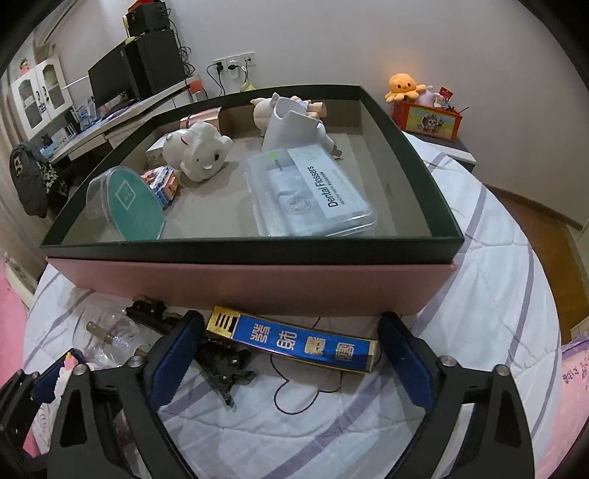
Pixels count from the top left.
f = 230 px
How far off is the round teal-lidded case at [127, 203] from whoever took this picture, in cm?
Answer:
About 12.4 cm.
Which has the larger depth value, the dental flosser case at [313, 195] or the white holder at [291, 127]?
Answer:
Farther: the white holder
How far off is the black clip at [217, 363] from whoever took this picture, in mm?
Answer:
98 mm.
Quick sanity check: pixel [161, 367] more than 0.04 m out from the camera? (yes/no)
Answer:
yes
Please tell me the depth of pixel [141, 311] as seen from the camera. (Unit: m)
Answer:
Depth: 0.117 m.
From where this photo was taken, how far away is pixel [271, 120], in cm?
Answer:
16.6 cm, roughly.
